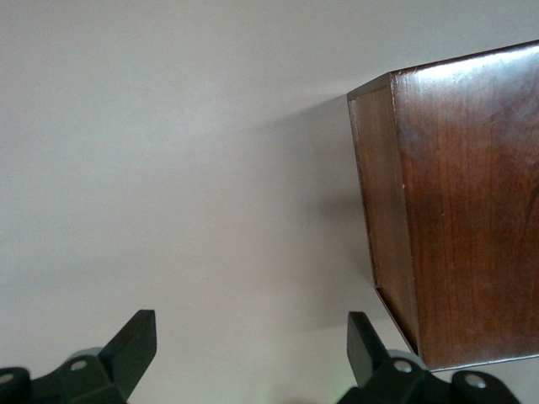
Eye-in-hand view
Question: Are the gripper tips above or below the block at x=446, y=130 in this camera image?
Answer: Below.

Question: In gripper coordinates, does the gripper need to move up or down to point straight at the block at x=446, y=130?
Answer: Up.

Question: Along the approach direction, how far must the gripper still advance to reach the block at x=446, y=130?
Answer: About 6.7 in.

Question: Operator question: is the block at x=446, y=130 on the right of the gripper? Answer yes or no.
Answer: Yes.

